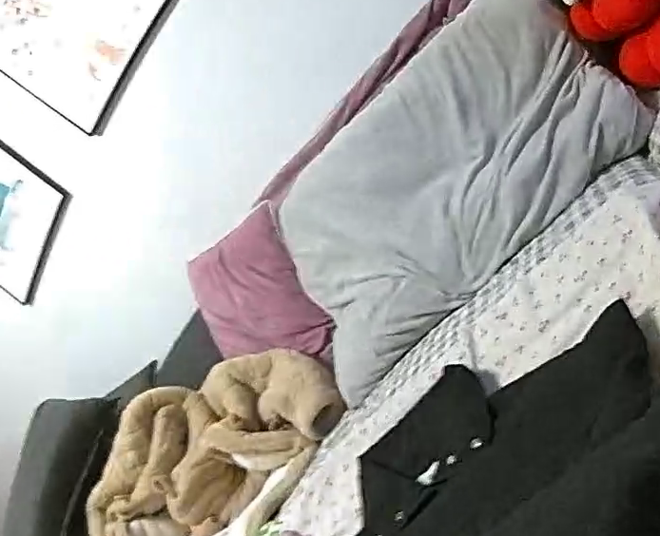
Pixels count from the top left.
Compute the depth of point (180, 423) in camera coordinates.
about 1.46m
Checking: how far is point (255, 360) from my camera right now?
about 1.40m
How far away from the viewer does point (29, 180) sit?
about 1.73m
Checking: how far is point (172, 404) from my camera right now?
about 1.49m
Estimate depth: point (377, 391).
about 1.08m
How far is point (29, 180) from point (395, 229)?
about 1.29m
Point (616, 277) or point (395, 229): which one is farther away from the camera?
point (395, 229)
